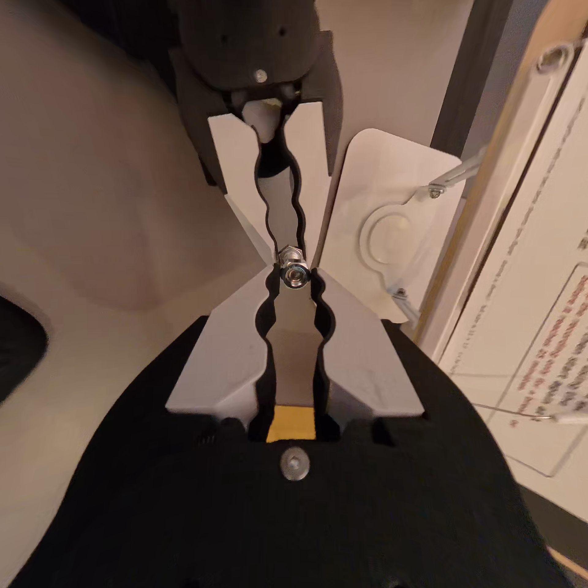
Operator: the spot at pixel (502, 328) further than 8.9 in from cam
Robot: no
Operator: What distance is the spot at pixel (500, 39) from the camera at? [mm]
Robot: The distance between the lens and the spot at pixel (500, 39) is 282 mm.
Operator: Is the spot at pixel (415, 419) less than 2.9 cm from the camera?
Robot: no
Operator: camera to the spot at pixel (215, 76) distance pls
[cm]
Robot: The estimated depth of the spot at pixel (215, 76) from the camera is 13.0 cm.
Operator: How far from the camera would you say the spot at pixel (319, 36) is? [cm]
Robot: In this image, the depth of the spot at pixel (319, 36) is roughly 13.2 cm.
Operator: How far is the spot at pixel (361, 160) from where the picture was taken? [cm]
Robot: The range from the camera to the spot at pixel (361, 160) is 28.8 cm.
